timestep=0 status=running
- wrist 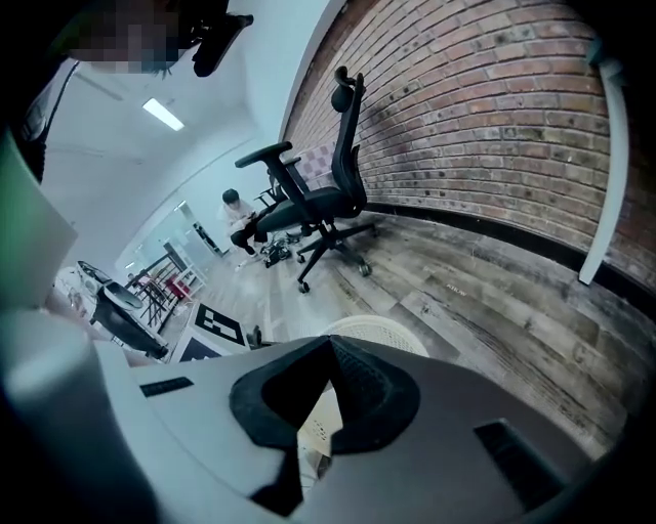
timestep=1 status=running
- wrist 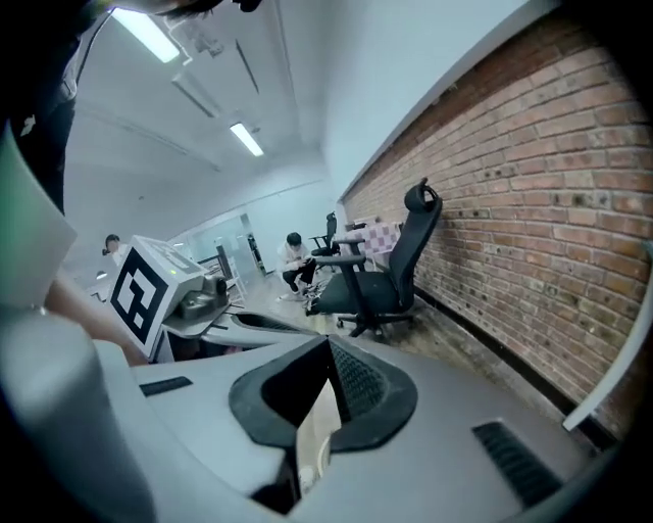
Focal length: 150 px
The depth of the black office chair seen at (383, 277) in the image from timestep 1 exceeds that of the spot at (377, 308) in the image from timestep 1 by 32.1 centimeters.
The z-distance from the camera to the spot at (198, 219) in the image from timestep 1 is 360.9 centimeters.
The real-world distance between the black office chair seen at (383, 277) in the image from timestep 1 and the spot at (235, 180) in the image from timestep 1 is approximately 440.6 centimeters.
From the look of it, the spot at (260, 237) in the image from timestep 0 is 214.7 centimeters from the camera.
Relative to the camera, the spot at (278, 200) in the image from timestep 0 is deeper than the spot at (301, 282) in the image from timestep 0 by 173.0 centimeters.
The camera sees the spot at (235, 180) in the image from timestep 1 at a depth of 349.5 centimeters.
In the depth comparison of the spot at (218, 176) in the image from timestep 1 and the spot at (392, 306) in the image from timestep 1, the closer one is the spot at (392, 306) in the image from timestep 1.
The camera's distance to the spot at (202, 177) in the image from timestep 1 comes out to 330.4 centimeters.
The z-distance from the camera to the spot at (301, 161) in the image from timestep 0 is 112.9 centimeters.
